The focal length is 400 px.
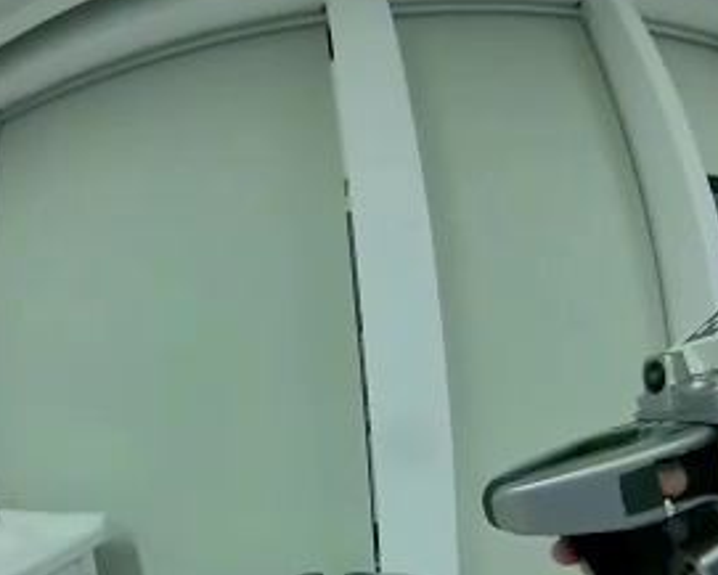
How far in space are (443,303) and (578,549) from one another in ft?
3.348

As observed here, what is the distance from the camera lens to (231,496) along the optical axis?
1027 millimetres

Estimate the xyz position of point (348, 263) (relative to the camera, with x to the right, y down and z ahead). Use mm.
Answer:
(-31, -72, 1206)

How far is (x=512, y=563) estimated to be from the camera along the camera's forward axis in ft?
3.159

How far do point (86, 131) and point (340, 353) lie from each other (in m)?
1.372

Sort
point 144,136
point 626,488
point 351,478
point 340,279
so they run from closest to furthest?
point 626,488, point 351,478, point 340,279, point 144,136

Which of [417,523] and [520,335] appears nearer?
[417,523]

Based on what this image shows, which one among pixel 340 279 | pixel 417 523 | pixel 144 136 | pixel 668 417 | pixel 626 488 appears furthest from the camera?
pixel 144 136

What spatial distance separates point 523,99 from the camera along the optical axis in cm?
137.2

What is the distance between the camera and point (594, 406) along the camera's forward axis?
108.5 centimetres

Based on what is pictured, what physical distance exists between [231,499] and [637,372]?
51.67 inches

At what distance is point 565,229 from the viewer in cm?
123.7

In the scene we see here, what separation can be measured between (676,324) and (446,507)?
0.947m

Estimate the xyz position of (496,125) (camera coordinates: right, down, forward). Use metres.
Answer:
(0.462, -0.556, 1.341)

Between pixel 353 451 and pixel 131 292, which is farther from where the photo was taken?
pixel 131 292

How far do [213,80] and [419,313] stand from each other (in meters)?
1.174

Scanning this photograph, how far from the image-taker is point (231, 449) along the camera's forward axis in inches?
42.03

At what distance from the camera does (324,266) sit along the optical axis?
120.7 cm

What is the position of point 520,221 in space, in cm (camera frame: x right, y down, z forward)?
(50.3, -21.8, 124.6)

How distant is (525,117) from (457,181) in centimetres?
37.4

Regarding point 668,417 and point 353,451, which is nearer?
point 668,417

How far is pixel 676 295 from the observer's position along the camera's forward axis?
3.710ft

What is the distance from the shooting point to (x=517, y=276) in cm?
119.7
